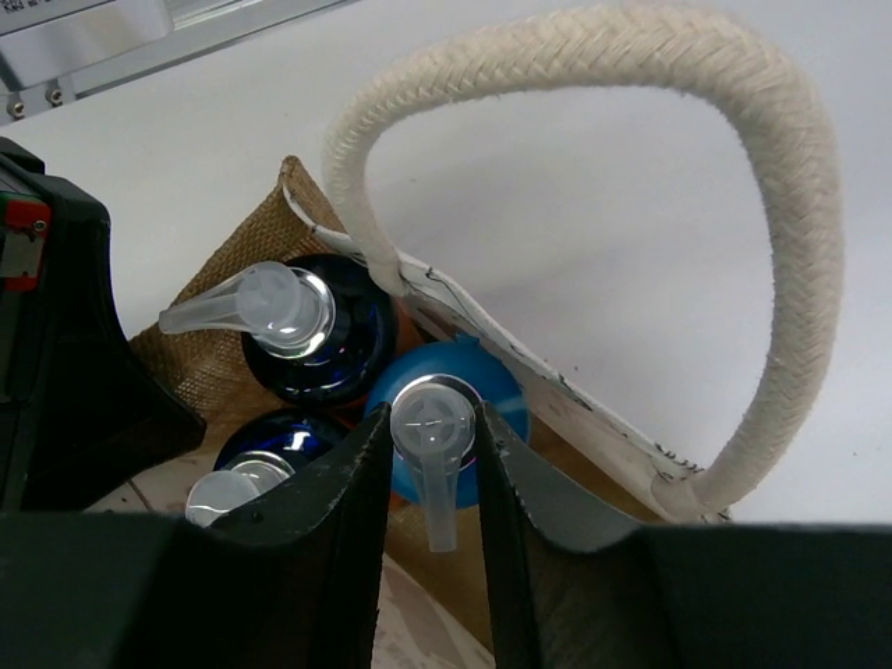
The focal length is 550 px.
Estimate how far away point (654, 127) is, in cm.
33.2
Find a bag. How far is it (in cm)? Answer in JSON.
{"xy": [691, 52], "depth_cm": 6.4}
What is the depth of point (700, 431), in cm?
30.1
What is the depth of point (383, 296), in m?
0.19
